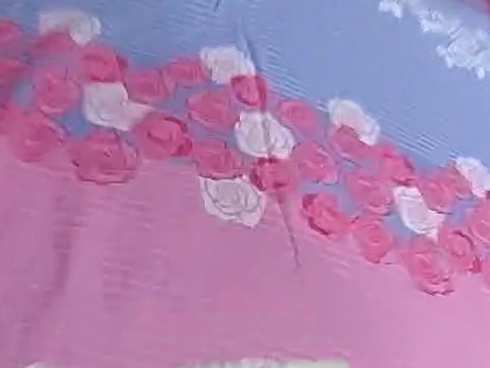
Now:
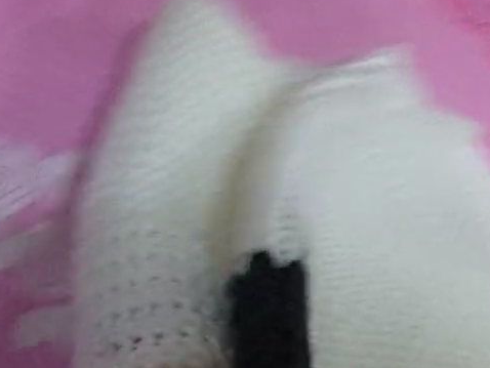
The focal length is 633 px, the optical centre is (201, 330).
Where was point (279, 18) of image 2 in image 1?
[140, 316]
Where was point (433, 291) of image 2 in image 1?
out of view
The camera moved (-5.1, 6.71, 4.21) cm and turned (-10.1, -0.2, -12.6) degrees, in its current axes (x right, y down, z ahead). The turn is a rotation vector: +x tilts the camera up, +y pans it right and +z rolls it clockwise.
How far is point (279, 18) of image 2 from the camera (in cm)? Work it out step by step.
Match in image 1: (140, 316)
Lens distortion: too large to triangulate
Depth: about 23.7 cm
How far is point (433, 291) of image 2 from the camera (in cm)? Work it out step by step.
Match in image 1: out of view, so can't triangulate
Depth: about 21.2 cm
